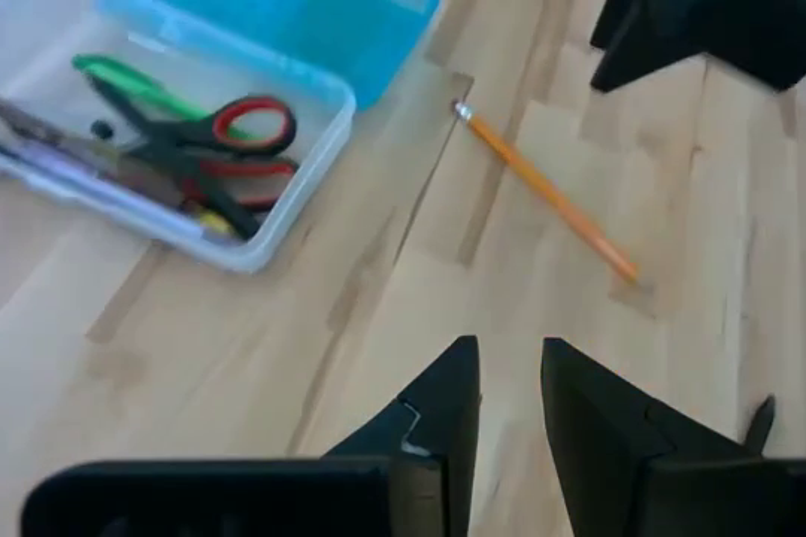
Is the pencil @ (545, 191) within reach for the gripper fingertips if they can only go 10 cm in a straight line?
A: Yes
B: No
B
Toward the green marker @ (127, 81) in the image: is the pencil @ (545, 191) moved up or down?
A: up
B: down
A
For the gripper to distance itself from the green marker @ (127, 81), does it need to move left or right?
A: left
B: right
B
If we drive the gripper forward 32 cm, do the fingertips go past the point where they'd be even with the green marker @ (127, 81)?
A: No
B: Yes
B
